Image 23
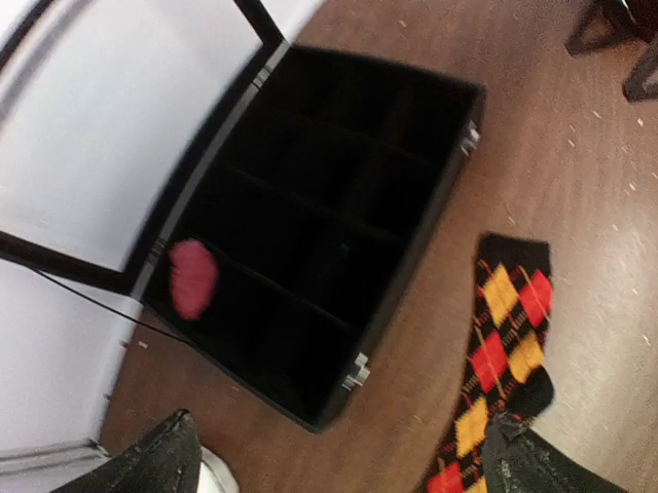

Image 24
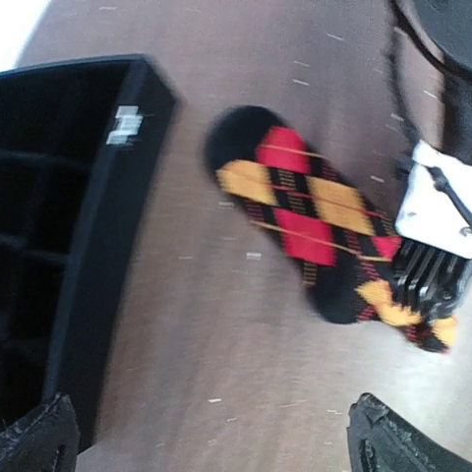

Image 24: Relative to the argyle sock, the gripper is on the left.
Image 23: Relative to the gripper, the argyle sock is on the right.
